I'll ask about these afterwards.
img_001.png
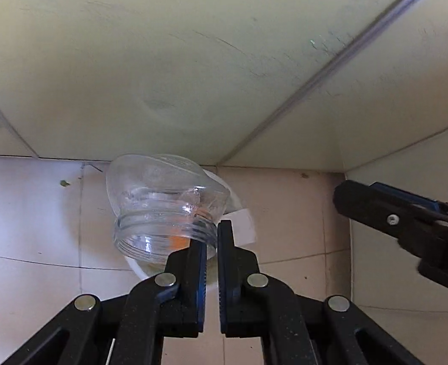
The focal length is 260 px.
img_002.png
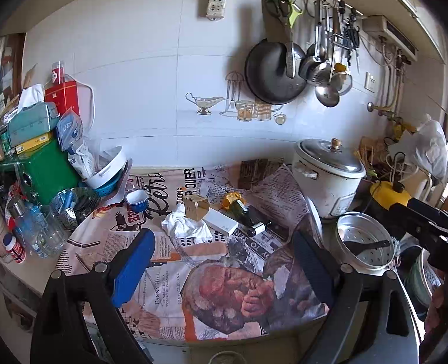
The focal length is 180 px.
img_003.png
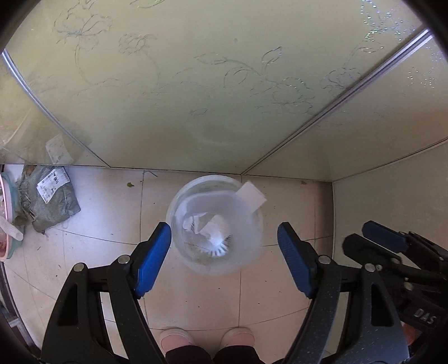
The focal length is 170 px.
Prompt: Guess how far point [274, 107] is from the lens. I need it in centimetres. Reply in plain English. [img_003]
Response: Depth: 19.8 cm.

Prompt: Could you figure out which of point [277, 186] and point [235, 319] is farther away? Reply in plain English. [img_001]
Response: Point [277, 186] lies farther out.

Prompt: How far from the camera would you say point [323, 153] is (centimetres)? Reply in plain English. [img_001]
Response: About 48.1 cm.

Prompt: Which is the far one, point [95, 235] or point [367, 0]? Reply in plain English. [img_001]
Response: Point [95, 235].

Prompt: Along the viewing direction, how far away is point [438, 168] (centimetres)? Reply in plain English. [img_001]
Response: Maybe 35.3 cm.

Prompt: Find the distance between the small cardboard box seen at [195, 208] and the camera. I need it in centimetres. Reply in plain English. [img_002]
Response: I'd estimate 44.6 cm.

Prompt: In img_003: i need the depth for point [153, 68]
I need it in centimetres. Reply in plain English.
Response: Approximately 13.1 cm.

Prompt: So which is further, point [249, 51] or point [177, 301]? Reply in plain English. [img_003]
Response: Point [177, 301] is more distant.

